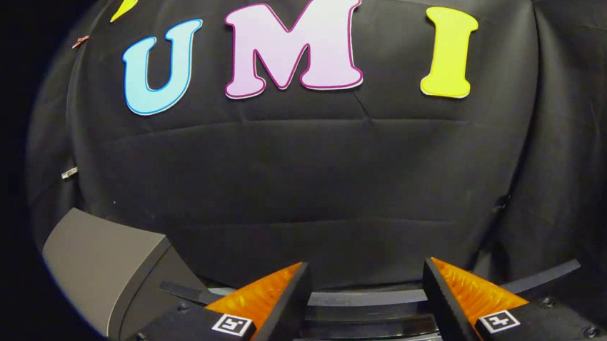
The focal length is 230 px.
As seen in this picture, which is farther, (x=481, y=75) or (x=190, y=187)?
(x=190, y=187)

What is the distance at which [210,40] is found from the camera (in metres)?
0.519

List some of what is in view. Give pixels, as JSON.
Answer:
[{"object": "top-loading washing machine", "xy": [373, 309]}, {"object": "washing machine lid", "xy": [101, 267]}]

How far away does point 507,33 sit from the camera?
35.9cm

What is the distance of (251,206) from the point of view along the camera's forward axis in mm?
743

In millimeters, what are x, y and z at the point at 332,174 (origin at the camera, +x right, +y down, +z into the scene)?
(82, 13, 656)

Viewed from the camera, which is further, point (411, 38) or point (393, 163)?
point (393, 163)

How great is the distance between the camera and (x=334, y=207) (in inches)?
27.70

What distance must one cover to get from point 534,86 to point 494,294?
81.3 centimetres

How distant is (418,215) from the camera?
0.674 meters

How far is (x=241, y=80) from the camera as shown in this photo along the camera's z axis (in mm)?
572

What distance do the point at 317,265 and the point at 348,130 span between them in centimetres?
60.6

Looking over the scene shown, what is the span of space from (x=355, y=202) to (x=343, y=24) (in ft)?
1.928

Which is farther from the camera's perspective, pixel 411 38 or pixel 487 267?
pixel 487 267

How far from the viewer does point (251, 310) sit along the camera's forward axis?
0.285ft

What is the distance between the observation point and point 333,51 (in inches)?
19.87

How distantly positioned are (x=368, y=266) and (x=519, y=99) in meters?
0.896

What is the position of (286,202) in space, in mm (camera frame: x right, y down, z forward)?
(-58, 115, 719)
